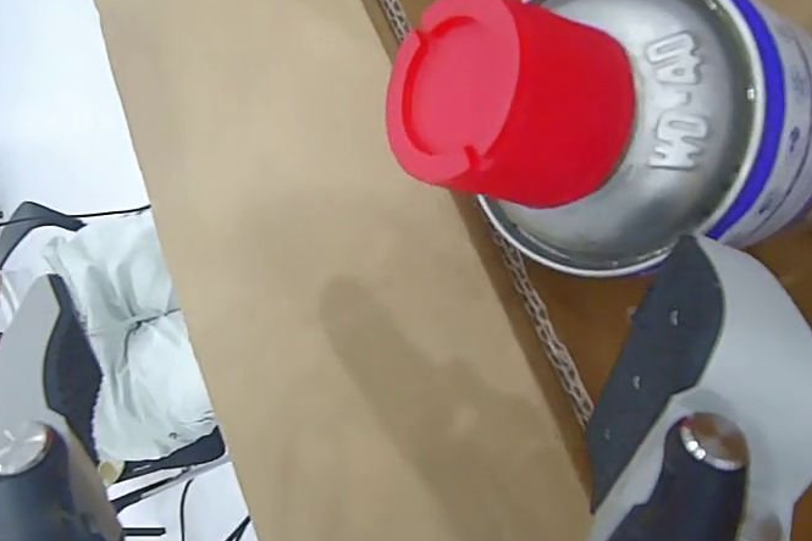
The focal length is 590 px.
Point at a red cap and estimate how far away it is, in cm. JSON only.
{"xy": [509, 100], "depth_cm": 8.9}
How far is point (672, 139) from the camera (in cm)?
10.6
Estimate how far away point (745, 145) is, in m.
0.104
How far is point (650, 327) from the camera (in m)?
0.095
